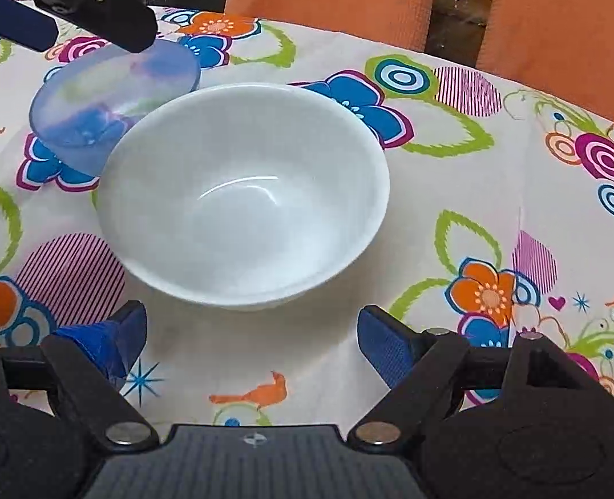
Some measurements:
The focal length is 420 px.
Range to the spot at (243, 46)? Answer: 11.5 inches
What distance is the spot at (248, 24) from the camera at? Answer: 12.4 inches
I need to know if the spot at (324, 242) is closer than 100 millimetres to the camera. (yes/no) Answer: No
